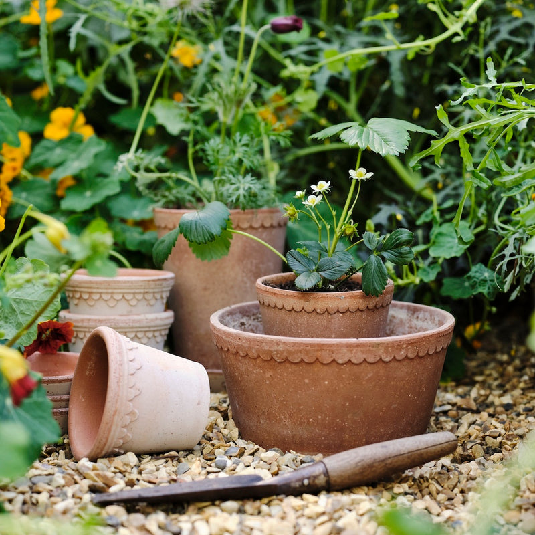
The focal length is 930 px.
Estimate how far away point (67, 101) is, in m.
1.369
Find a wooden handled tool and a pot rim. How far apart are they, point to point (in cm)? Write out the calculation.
Wooden handled tool: at (303, 477), depth ≈ 77.9 cm
Pot rim: at (338, 345), depth ≈ 83.6 cm
Gap across the image ≈ 11.1 cm
Depth gap = 83.6 - 77.9 = 5.7 cm
Total distance = √(gap across the image² + depth gap²) = √(11.1² + 5.7²) = 12.5 cm
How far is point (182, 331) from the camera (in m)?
1.101
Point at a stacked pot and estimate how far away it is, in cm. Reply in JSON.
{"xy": [120, 305], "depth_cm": 101.1}
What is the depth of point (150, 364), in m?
0.856
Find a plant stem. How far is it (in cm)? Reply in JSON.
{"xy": [152, 93], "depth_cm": 114.4}
